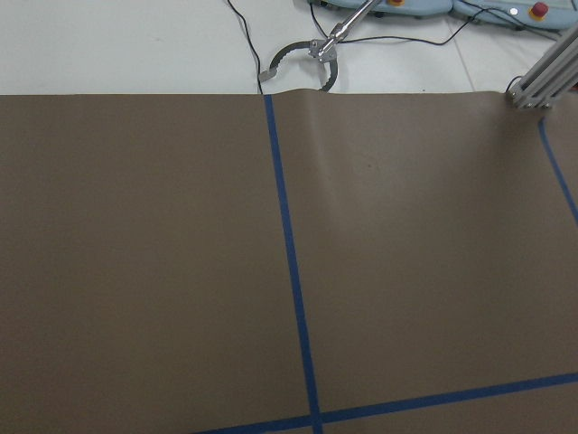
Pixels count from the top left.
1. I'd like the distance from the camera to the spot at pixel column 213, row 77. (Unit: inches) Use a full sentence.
By my estimate, the spot at pixel column 213, row 77 is 27.2 inches from the camera.
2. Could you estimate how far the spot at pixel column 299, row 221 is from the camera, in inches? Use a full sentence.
The distance between the lens and the spot at pixel column 299, row 221 is 19.6 inches.
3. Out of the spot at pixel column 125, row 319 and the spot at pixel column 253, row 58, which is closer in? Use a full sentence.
Checking the spot at pixel column 125, row 319 against the spot at pixel column 253, row 58, the one with less depth is the spot at pixel column 125, row 319.
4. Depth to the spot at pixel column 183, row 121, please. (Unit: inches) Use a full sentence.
Along the camera's viewing axis, the spot at pixel column 183, row 121 is 20.7 inches out.
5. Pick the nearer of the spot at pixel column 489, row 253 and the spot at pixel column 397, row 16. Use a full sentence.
From the camera's viewpoint, the closer of the spot at pixel column 489, row 253 and the spot at pixel column 397, row 16 is the spot at pixel column 489, row 253.
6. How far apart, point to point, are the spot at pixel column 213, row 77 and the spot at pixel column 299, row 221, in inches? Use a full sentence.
Measured point to point, the spot at pixel column 213, row 77 and the spot at pixel column 299, row 221 are 13.1 inches apart.
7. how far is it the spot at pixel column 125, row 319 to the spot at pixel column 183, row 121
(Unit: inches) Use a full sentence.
Measured point to point, the spot at pixel column 125, row 319 and the spot at pixel column 183, row 121 are 9.8 inches apart.
